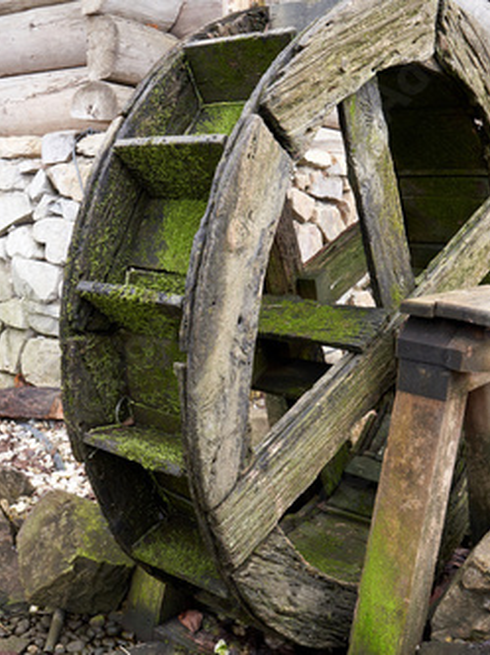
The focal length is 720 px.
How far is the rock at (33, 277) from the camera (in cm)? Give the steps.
Edges: (11, 279), (61, 279)
Real span ~ 30.8 cm
Apparent span = 61 - 11 = 50 px
Depth = focal length * real span / apparent span = 720 * 30.8 / 50 = 443.5 cm
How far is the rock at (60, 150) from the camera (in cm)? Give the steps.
Edges: (40, 148), (75, 148)
Real span ~ 20.5 cm
Apparent span = 75 - 40 = 35 px
Depth = focal length * real span / apparent span = 720 * 20.5 / 35 = 421.7 cm
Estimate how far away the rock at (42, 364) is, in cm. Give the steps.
Edges: (40, 336), (40, 386)
Real span ~ 31.0 cm
Apparent span = 386 - 336 = 50 px
Depth = focal length * real span / apparent span = 720 * 31.0 / 50 = 446.4 cm
